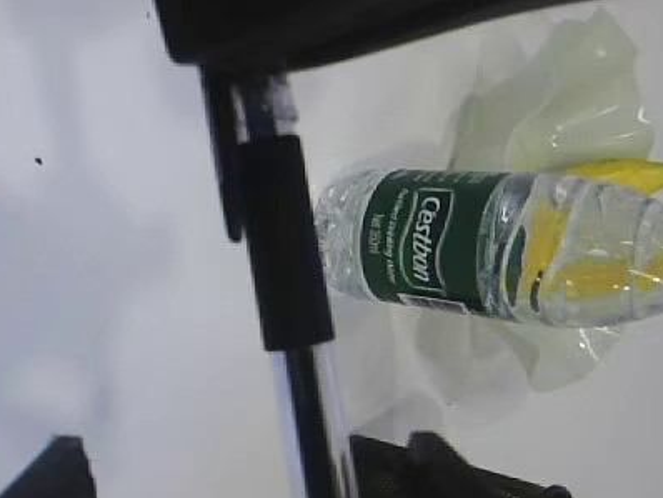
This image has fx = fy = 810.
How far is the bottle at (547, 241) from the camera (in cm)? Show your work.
Real size: about 5.9 cm
Opposite edges: (545, 323), (549, 173)
Size in pixels = sqrt((549 - 545)^2 + (323 - 173)^2) = 150 px
Distance = focal length * real size / size in pixels = 810 * 5.9 / 150 = 31.9 cm
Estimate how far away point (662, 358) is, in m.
0.866
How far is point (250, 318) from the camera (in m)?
0.355
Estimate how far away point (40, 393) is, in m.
0.275
